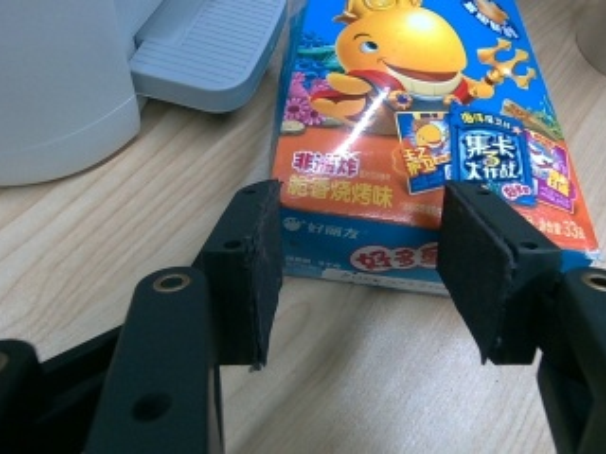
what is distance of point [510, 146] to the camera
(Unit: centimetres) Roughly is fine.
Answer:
12 centimetres.
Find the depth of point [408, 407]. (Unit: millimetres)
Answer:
123 millimetres.
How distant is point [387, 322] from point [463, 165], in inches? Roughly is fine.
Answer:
2 inches.
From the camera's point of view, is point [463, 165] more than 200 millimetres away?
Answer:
No.
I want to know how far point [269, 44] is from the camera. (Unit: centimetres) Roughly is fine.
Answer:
15 centimetres.
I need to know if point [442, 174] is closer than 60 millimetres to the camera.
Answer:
No.
